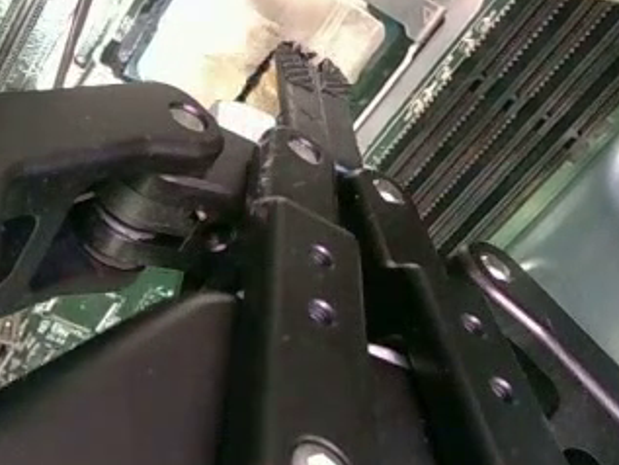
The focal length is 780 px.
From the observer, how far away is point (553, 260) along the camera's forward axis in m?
0.203

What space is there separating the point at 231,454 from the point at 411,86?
127 millimetres

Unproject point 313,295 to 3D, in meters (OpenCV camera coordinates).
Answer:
(0.000, 0.007, 0.086)

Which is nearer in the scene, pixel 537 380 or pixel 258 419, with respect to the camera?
pixel 258 419

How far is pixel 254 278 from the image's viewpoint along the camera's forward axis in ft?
0.288

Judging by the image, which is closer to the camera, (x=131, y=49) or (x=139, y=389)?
(x=139, y=389)

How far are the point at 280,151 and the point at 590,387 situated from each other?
5.5cm

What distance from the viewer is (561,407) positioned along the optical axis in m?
0.109

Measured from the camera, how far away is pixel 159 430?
0.069m

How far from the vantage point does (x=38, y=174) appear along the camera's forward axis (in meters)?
0.085

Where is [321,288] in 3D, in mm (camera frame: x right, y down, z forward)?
(1, 6, 89)

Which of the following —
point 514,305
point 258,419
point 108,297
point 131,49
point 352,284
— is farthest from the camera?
point 108,297

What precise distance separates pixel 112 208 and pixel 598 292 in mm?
126

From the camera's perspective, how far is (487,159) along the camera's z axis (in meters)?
0.195

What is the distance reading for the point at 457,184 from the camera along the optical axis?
0.198 m

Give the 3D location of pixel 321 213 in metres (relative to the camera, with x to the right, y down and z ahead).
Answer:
(0.001, -0.003, 0.109)

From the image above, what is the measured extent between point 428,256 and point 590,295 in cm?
9.3

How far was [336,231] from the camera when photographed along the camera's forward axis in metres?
0.102

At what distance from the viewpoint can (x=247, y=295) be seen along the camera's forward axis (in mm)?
86

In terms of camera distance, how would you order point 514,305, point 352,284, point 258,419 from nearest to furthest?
1. point 258,419
2. point 352,284
3. point 514,305

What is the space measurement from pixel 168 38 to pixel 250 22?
0.018 m

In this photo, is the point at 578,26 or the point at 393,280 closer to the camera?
the point at 393,280
